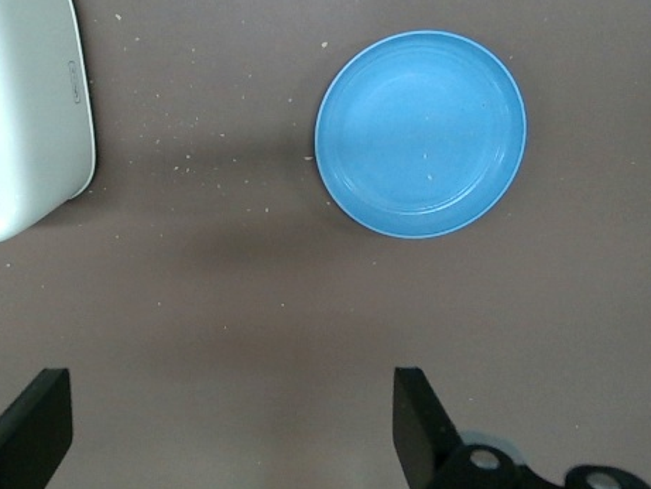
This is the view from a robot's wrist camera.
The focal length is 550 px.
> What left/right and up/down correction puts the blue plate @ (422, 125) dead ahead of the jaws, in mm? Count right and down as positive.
159, -76
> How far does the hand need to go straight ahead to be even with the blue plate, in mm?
375
